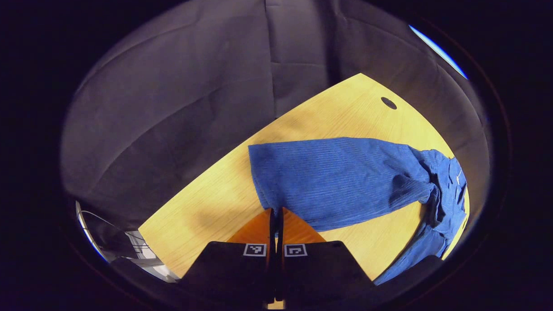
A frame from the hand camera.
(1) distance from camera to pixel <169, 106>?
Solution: About 37.9 cm
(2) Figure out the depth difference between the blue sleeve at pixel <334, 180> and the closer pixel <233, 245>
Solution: About 10.9 cm
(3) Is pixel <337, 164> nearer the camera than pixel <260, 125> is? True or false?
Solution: True
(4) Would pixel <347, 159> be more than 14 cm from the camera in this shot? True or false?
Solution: True
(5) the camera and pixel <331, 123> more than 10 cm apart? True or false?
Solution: True
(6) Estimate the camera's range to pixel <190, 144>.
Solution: About 56.1 cm
